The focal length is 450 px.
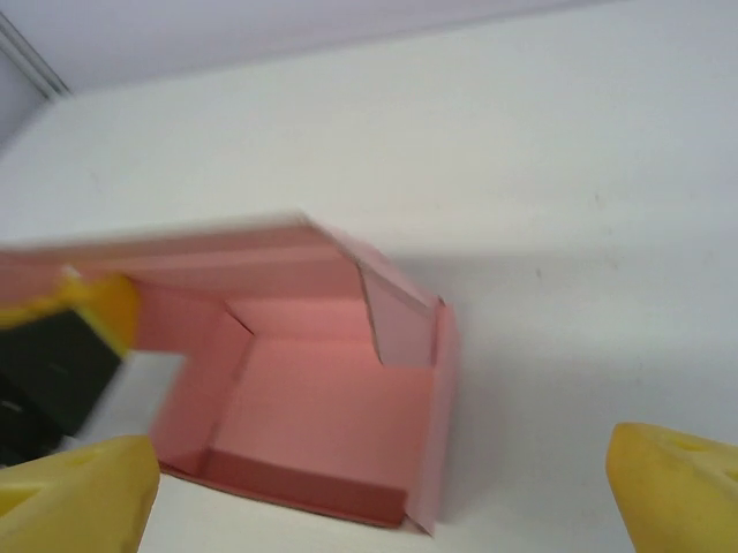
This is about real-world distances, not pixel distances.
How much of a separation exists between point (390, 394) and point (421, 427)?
0.03m

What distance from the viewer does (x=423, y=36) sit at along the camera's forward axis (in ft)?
1.62

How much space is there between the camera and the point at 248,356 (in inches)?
11.93

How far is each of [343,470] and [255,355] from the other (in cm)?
10.1

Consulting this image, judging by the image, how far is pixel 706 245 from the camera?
264mm

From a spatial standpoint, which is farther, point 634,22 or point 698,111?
point 634,22

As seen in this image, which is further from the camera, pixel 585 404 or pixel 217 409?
pixel 217 409

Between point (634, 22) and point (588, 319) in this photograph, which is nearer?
point (588, 319)

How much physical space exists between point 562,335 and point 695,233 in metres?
0.11

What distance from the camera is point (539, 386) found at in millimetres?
242

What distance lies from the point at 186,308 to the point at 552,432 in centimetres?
20.7

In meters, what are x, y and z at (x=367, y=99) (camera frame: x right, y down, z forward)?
(-0.004, -0.177, 0.449)

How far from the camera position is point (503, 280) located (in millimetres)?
287

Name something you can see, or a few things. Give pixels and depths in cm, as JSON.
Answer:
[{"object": "box", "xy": [323, 415], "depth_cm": 26.5}]

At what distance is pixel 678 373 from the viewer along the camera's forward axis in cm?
22.7

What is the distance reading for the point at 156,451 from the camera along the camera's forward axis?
240 mm

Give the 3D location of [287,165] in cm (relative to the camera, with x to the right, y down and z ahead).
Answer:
(-7.8, -10.4, 42.0)

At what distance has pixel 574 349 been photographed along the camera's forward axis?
9.79 inches
